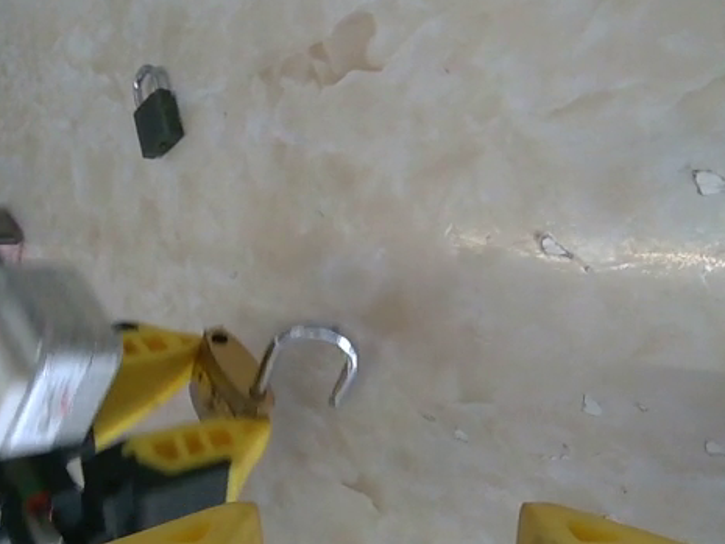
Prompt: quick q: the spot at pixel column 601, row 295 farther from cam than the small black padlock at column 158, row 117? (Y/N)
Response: N

